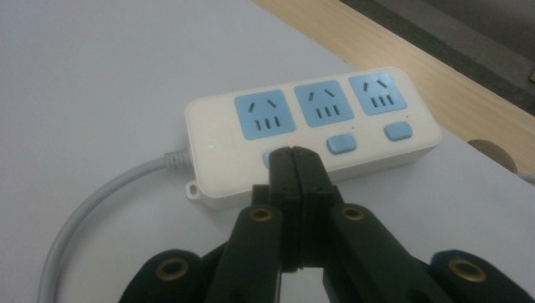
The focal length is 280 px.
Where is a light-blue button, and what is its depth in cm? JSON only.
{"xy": [341, 143], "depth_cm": 17.4}
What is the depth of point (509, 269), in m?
0.18
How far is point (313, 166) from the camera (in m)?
0.10
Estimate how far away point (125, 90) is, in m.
0.22
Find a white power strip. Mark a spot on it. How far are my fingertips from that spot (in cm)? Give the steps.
Where the fingertips would meet: pixel (288, 167), depth ~ 11.2 cm
White power strip: pixel (355, 116), depth ~ 18.6 cm
Forward = object depth - fingertip depth = 18.6 - 11.2 = 7.4 cm
Right of the fingertips ~ 5.1 cm
Down from the fingertips ~ -3.0 cm
Straight-line distance = sqrt(forward**2 + right**2 + down**2) = sqrt(7.4**2 + 5.1**2 + (-3.0)**2) = 9.5 cm
